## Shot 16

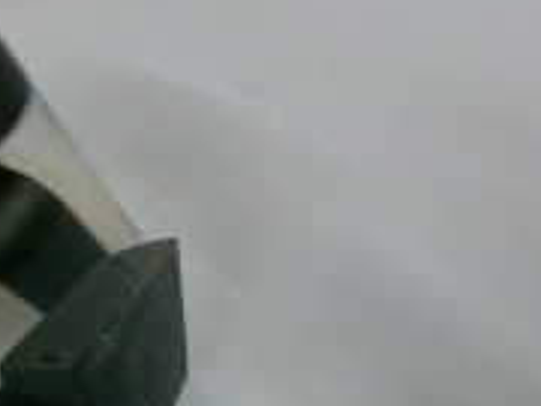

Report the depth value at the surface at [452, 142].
Close to 0.198 metres.
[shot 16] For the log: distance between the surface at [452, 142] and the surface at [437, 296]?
~0.054 metres
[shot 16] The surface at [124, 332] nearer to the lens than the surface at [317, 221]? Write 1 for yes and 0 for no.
1
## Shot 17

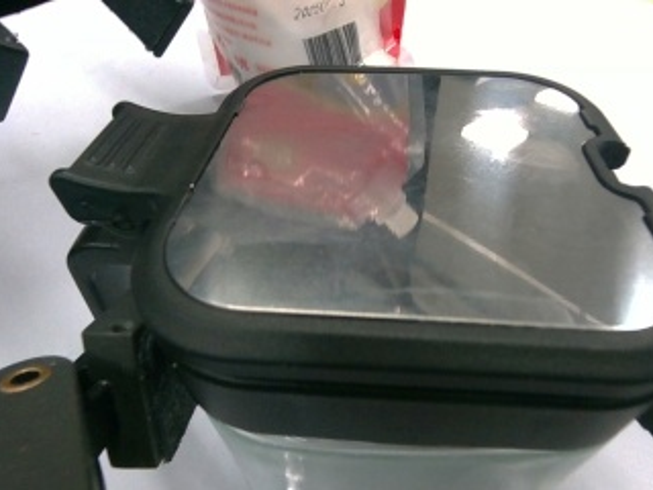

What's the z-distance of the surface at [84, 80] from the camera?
The camera is 0.292 metres from the surface at [84, 80].
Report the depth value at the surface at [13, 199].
Estimated at 0.226 metres.
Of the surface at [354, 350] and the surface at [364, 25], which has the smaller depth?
The surface at [354, 350] is nearer the lens.
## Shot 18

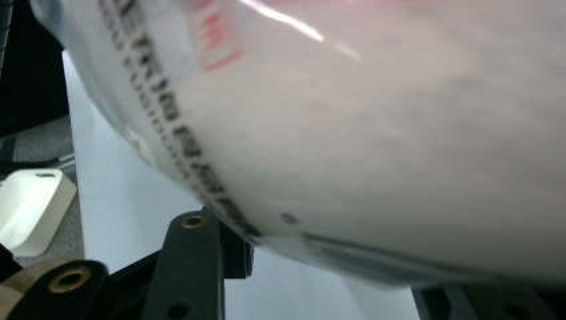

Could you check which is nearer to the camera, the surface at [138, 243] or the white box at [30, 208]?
Should be the surface at [138, 243].
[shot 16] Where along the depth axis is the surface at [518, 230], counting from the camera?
Close to 0.173 metres.
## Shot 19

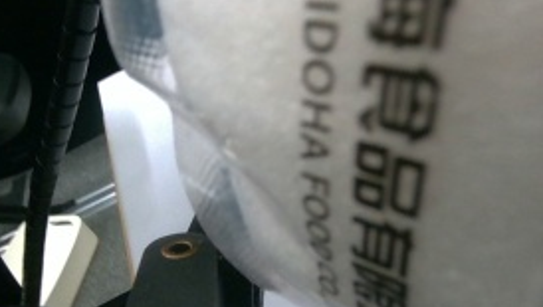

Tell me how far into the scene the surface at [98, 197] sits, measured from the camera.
Somewhere near 1.336 metres.
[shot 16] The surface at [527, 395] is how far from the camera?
Around 0.145 metres.
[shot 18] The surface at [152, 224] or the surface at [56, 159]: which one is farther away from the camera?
The surface at [56, 159] is further.
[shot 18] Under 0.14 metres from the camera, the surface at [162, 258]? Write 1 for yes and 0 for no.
1
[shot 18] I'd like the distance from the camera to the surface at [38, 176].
Estimated at 1.001 metres.
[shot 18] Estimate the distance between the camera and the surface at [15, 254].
Estimated at 0.844 metres.
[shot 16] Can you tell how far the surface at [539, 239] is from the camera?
About 0.169 metres.
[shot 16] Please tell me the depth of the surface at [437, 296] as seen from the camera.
Estimated at 0.168 metres.
